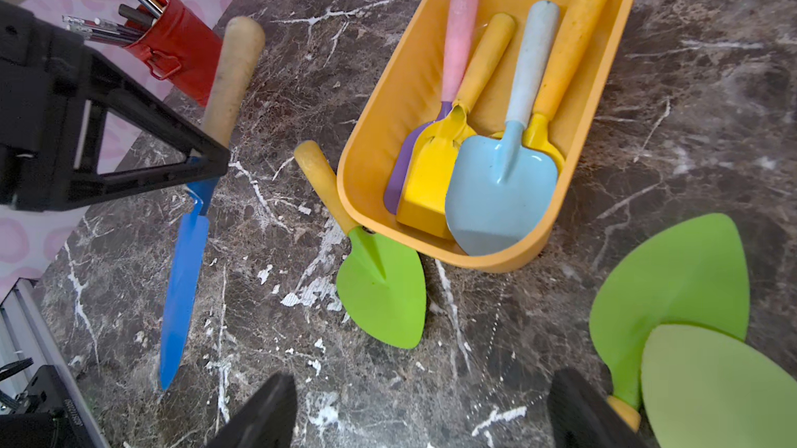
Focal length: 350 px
Right or left: which way to slide the gripper toward the blue-bladed toy shovel near (245, 35)?
left
What advance is still needed to bring the fingertips level with the yellow shovel near (438, 143)? Report lengths in cm.
20.7 centimetres
sideways offset the yellow shovel near (438, 143) vs gripper
Report lengths in cm.
right 1.7 centimetres
In the approach direction, what's the distance between the fingertips and the blue-bladed toy shovel near (245, 35)? Report lengths in cm.
15.3 centimetres
how far is the blue-bladed toy shovel near (245, 35) off the gripper line vertically in the hand cam
Report lengths in cm.
up 7.5 centimetres
